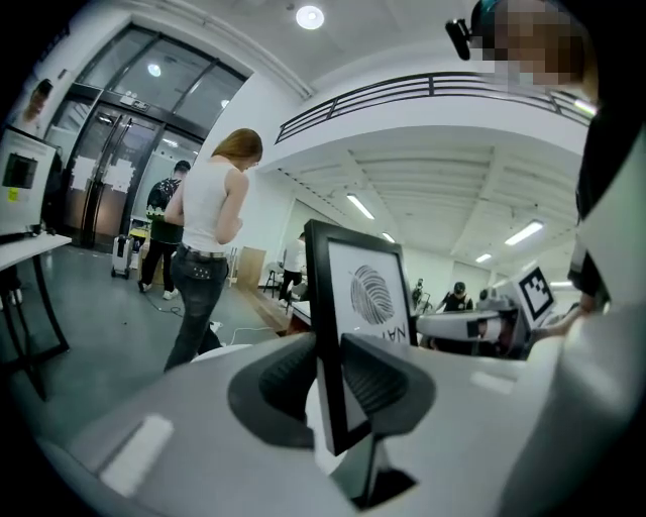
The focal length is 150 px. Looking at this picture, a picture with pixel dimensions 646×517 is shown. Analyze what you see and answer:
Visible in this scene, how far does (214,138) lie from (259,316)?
10.716ft

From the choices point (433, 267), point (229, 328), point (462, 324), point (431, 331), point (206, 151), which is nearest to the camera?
point (462, 324)

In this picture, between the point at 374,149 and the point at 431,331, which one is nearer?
the point at 431,331

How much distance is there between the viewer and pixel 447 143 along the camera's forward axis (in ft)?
3.77

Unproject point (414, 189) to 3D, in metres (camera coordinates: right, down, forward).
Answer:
(1.528, -1.223, 2.323)

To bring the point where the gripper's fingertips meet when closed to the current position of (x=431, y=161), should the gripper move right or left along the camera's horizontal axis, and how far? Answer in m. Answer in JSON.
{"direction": "right", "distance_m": 1.323}

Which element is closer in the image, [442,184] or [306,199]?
[442,184]

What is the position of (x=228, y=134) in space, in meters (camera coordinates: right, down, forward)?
(-1.914, -2.422, 2.166)

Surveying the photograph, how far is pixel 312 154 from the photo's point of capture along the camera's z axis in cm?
192.8

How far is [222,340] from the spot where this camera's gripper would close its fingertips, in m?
1.65

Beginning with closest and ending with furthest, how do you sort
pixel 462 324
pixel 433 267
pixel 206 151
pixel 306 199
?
pixel 462 324, pixel 206 151, pixel 306 199, pixel 433 267

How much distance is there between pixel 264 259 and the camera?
359.5 centimetres

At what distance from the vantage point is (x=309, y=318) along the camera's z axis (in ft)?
4.59

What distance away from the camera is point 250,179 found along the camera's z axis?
9.238 feet

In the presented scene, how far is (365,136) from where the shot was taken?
1308 millimetres

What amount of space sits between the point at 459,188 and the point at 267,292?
4.21 m

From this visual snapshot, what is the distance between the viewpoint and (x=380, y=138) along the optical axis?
1.27 meters

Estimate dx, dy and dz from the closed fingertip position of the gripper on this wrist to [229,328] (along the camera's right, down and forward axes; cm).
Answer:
(-106.9, 70.7, 130.2)

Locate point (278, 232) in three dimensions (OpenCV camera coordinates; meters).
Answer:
(-1.228, -0.661, 3.695)

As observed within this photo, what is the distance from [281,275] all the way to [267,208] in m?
1.65

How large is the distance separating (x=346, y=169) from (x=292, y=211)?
7.154 feet

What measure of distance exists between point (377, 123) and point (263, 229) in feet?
9.94

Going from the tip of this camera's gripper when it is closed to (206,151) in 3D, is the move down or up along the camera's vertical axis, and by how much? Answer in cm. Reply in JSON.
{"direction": "up", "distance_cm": 202.0}

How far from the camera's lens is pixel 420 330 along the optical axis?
0.17m

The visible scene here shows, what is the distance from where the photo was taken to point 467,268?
13.764 feet

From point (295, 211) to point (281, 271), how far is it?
65.23 inches

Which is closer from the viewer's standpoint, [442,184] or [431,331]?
[431,331]
